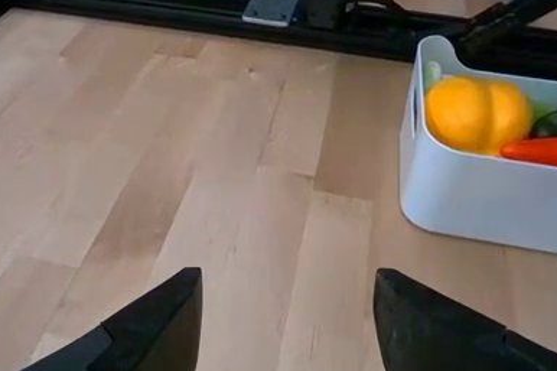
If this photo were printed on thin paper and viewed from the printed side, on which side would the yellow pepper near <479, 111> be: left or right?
right
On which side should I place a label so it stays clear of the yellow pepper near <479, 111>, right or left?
left
